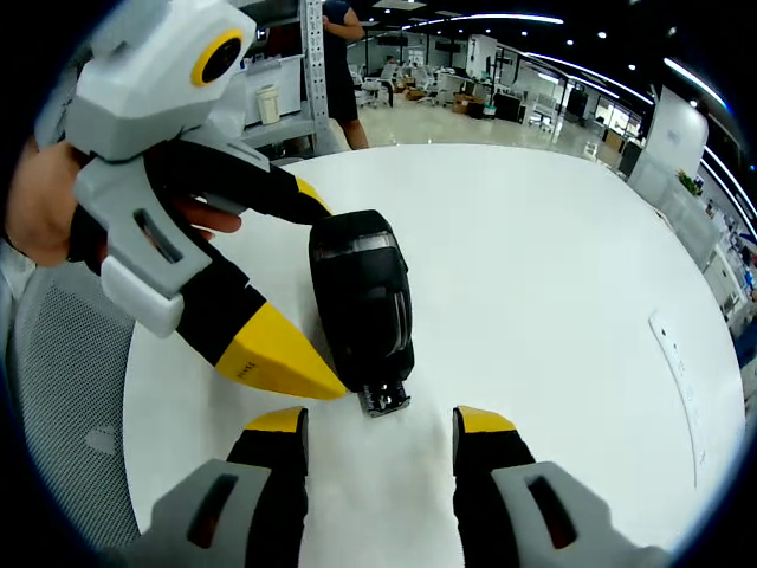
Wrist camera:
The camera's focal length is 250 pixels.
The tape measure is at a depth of 4 inches.
